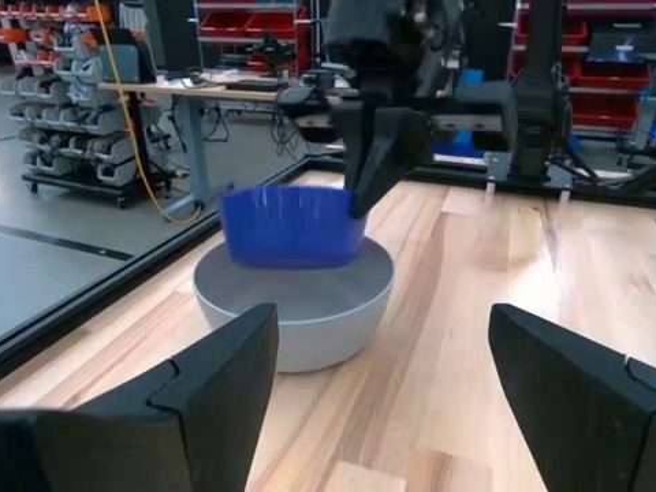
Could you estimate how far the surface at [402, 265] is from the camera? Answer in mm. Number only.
488
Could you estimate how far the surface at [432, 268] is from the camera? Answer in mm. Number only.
481
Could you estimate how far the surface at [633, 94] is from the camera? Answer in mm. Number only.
4391
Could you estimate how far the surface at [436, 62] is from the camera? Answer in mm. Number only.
323
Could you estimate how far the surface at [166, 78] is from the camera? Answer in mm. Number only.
3120
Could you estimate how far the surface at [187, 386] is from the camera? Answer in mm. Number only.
67
